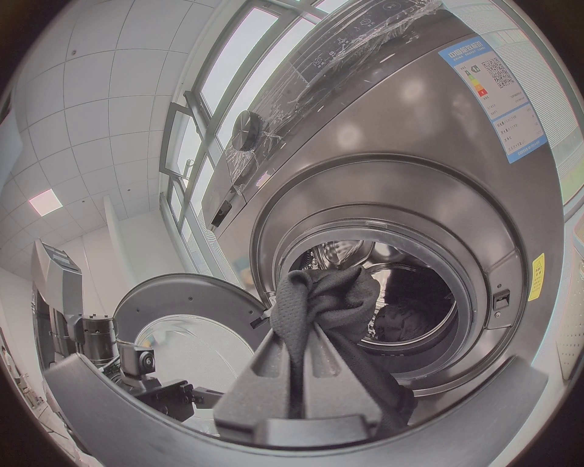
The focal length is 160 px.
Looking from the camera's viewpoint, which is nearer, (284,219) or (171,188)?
(284,219)

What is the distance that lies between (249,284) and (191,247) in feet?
11.163

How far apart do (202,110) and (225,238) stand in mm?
2022

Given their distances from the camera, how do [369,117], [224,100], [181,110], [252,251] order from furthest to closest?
[181,110], [224,100], [252,251], [369,117]

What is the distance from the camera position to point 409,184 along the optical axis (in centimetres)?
12.1

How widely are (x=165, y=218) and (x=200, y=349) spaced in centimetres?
415.1

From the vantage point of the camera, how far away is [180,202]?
251.2 centimetres

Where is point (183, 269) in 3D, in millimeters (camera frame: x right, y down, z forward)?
(-2598, 859, 3253)

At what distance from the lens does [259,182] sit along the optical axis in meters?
0.222

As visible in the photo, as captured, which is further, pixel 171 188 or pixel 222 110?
pixel 171 188

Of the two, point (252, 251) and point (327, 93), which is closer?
point (327, 93)

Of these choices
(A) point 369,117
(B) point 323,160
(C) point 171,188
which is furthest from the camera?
(C) point 171,188

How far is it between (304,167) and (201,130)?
6.237 ft

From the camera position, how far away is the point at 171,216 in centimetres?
316.5

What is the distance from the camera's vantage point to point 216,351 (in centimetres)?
23.1

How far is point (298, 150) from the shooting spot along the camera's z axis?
168mm

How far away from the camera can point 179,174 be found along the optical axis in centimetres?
238.6

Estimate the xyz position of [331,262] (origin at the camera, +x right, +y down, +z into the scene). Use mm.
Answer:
(143, 110, 568)

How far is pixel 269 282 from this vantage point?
324mm

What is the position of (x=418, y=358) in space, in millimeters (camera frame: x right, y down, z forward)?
(226, 226, 190)

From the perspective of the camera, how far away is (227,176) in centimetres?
26.2

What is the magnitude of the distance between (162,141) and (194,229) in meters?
1.567

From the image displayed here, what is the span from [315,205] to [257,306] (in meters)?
0.249
